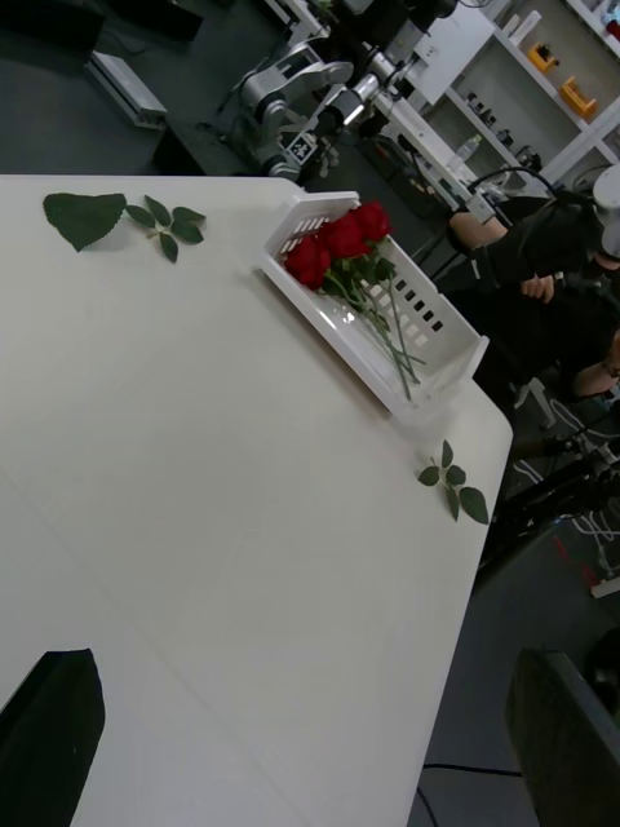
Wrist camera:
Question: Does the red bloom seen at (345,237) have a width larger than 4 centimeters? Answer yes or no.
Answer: yes

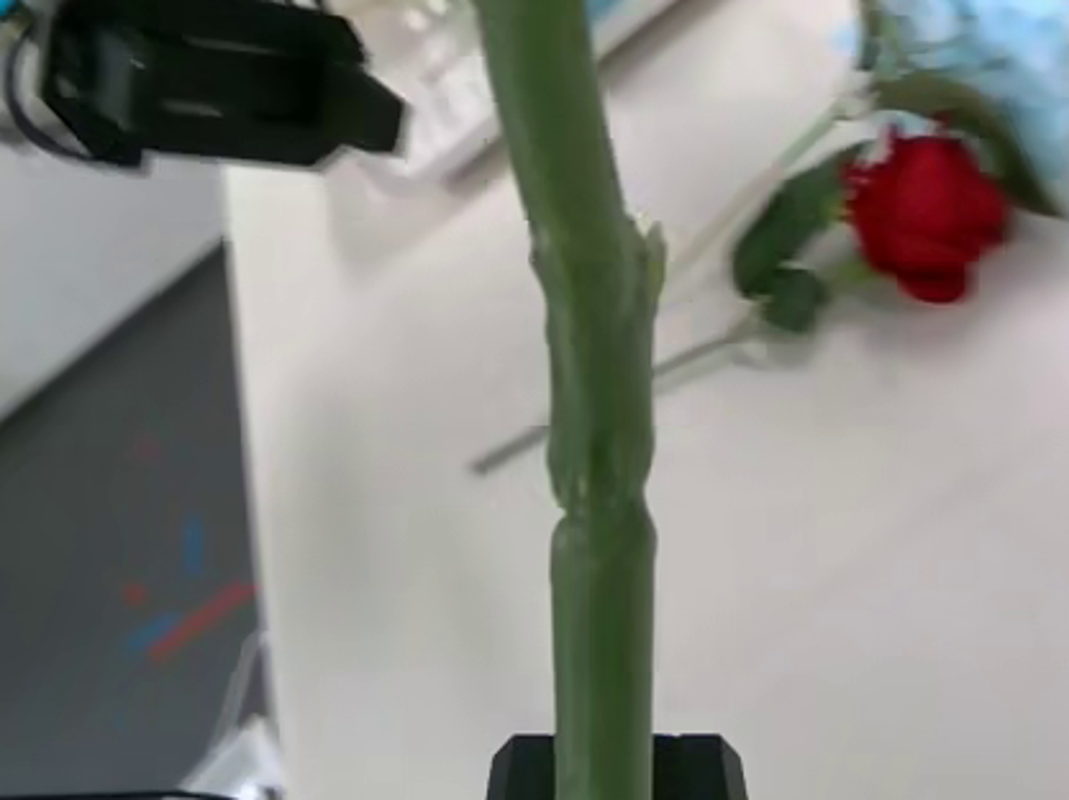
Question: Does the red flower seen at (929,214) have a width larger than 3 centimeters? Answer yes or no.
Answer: yes

